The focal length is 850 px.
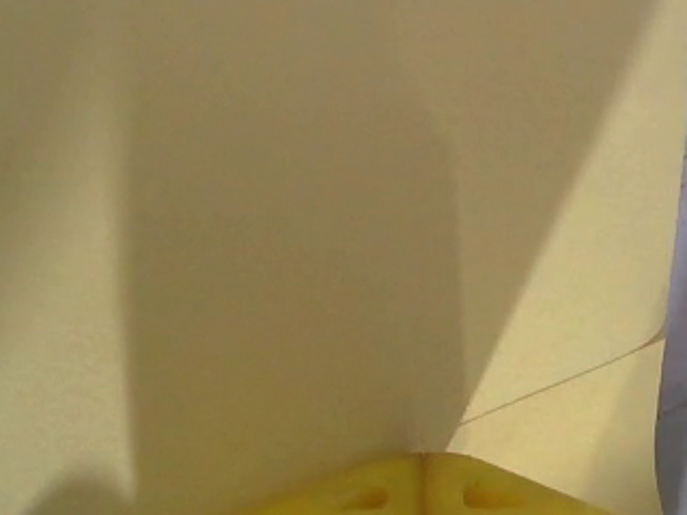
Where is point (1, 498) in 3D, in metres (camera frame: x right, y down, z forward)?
(-0.025, 0.018, 0.066)

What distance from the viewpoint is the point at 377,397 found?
91mm

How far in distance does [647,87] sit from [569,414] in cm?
4.6

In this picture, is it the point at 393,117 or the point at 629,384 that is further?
the point at 629,384

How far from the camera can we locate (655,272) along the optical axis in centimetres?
12.3

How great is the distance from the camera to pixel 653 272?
0.403ft

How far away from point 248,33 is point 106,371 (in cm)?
2.9

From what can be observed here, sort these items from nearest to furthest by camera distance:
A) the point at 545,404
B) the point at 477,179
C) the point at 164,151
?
the point at 164,151 → the point at 477,179 → the point at 545,404

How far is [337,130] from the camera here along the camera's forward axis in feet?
0.254

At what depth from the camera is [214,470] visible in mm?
79

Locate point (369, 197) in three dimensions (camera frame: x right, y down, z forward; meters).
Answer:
(0.003, -0.006, 0.083)

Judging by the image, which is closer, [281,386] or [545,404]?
[281,386]

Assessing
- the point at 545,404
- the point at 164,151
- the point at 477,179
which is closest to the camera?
the point at 164,151

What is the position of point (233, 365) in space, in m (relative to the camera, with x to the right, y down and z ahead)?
(-0.010, 0.009, 0.077)

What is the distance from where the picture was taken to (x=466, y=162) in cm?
9.0

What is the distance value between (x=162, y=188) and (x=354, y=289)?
0.024 meters

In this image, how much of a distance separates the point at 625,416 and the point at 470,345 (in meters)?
0.042

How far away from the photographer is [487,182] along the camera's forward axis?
3.69 inches

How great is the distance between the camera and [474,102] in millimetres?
89

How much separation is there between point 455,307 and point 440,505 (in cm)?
2.4

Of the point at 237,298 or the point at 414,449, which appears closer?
the point at 237,298

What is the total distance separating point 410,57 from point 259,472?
0.042m

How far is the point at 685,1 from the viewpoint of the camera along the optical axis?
11.0 centimetres
